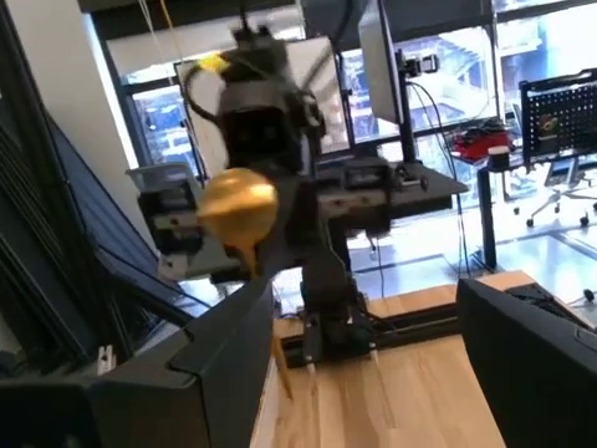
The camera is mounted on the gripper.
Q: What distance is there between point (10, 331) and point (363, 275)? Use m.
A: 2.34 meters
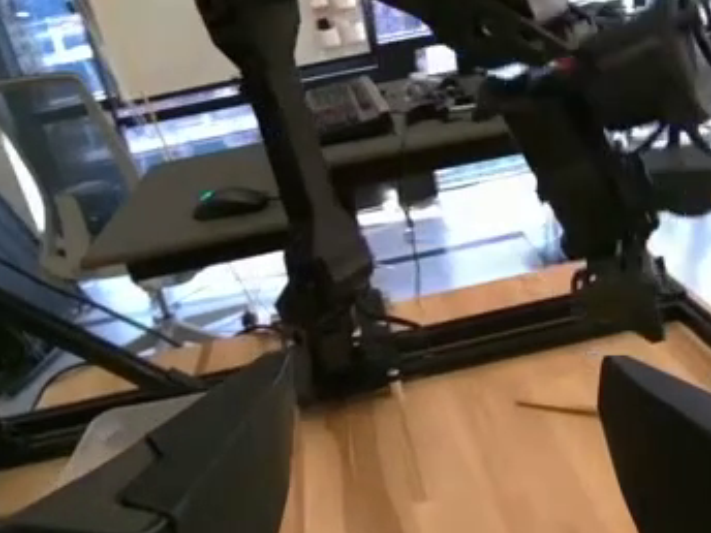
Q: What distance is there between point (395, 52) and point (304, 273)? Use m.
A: 2.78 meters
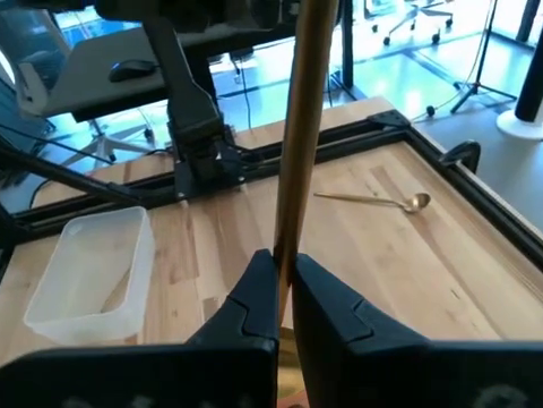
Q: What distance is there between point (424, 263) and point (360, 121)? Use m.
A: 0.34 meters
